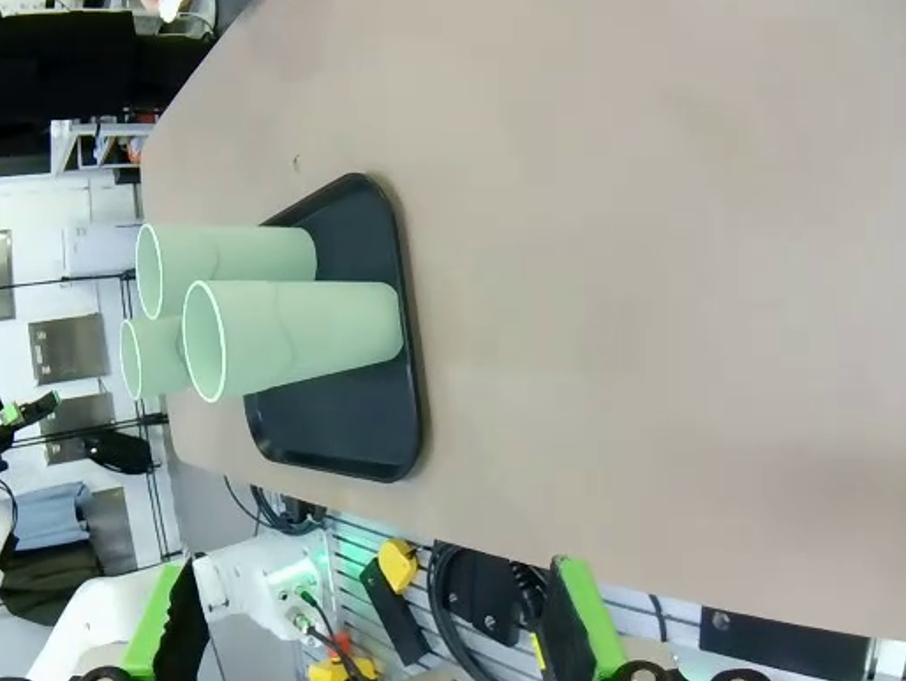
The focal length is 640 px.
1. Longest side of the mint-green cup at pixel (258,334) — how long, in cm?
about 17.0 cm
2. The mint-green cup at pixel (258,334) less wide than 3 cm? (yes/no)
no
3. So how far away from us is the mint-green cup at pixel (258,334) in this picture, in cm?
about 42.2 cm
